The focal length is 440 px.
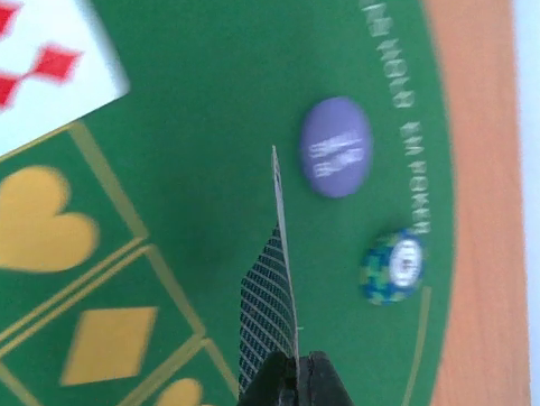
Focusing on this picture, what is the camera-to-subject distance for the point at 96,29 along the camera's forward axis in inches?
5.28

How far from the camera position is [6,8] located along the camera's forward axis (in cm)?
11.8

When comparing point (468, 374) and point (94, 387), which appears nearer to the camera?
point (94, 387)

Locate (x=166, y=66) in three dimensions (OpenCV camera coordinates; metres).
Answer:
(-0.035, -0.046, 0.151)

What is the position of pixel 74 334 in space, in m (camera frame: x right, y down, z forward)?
(-0.060, 0.041, 0.137)

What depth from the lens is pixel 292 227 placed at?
19.7 centimetres

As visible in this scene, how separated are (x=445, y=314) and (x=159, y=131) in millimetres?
248

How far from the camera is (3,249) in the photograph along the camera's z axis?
123mm

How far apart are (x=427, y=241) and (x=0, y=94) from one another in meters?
0.241

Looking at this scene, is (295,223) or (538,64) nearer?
(295,223)

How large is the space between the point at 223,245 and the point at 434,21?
19.8cm

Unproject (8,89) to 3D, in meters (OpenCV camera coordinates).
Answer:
(-0.069, -0.030, 0.120)

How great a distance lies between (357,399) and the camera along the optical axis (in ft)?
0.789

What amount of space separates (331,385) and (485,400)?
0.388 metres

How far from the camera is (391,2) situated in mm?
233

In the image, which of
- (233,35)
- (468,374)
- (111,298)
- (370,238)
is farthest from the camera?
(468,374)

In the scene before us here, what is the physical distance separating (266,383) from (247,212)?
0.353ft

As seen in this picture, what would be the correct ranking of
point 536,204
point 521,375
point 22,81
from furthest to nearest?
1. point 521,375
2. point 536,204
3. point 22,81

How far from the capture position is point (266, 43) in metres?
0.179

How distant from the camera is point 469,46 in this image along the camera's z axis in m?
0.301

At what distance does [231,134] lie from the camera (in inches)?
6.72

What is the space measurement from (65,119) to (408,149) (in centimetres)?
18.8

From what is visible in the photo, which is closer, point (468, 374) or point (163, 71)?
point (163, 71)
